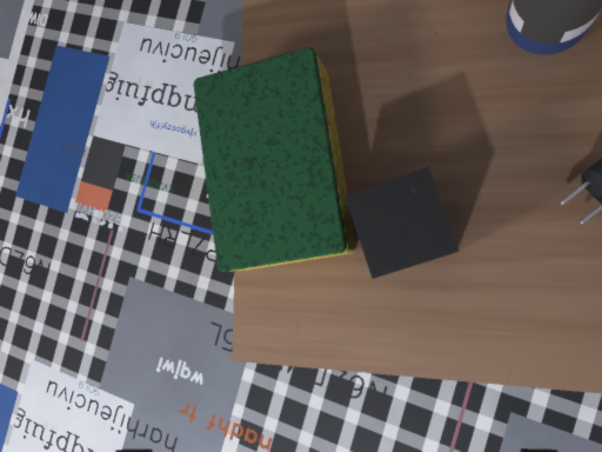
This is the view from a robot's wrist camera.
Input: From where this photo was taken, how far away is the cube seen at [401, 223], in mm?
Output: About 238 mm.
Input: Tell me by how much the spot at pixel [6, 198] is farther from the camera than the spot at pixel [193, 430]. I need it in mm.
Output: About 51 mm.
Input: From where the camera stands, is the spot at pixel [145, 2] or the sponge seen at [273, 163] closer?
Output: The sponge seen at [273, 163].
